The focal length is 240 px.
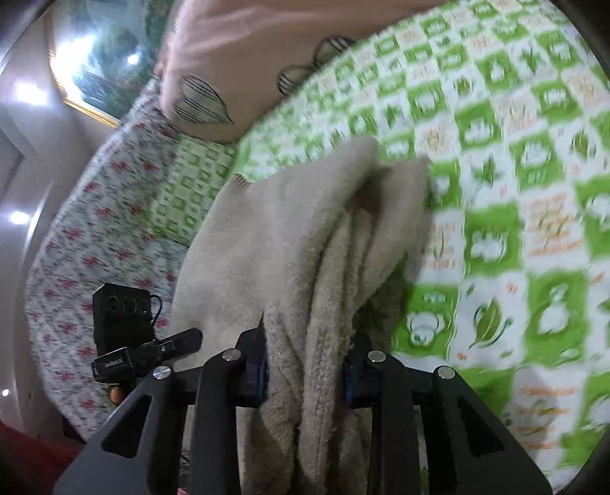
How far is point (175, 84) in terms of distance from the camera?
43.8cm

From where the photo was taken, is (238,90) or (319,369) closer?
(319,369)

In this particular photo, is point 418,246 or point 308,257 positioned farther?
point 418,246

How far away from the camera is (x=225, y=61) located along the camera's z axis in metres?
0.345

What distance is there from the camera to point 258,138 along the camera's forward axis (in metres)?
0.513

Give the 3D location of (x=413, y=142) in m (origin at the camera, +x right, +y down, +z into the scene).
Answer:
(0.102, -0.100, 0.181)

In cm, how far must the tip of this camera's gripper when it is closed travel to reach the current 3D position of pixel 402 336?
6.7

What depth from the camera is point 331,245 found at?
104 millimetres

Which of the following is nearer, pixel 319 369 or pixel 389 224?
pixel 319 369

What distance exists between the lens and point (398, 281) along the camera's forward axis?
0.154 meters

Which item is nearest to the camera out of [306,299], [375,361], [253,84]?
[375,361]

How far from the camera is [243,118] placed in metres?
0.532

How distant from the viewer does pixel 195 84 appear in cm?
42.4

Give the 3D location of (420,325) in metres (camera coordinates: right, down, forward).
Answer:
(0.074, 0.047, 0.130)

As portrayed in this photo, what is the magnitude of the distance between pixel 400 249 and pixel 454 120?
14.4 cm

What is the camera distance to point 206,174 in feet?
2.113

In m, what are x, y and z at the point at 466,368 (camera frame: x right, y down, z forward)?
(0.090, 0.065, 0.095)

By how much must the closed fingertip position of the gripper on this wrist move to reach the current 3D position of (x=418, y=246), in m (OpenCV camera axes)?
(0.080, -0.040, 0.022)

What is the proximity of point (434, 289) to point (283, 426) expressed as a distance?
11.8 cm

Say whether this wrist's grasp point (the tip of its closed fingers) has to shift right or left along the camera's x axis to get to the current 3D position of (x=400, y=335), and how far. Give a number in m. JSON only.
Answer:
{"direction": "right", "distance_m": 0.063}

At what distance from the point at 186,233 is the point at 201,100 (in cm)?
39.6

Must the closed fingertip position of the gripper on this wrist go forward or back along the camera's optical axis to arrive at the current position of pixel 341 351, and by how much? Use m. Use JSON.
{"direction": "back", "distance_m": 0.045}

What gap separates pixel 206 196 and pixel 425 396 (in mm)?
711

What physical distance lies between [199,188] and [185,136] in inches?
8.65

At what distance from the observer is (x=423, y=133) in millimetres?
175

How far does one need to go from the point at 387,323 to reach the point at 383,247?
0.063 meters

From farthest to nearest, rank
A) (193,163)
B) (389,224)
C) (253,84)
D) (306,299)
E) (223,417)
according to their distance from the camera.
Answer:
(193,163) > (253,84) > (389,224) > (306,299) > (223,417)
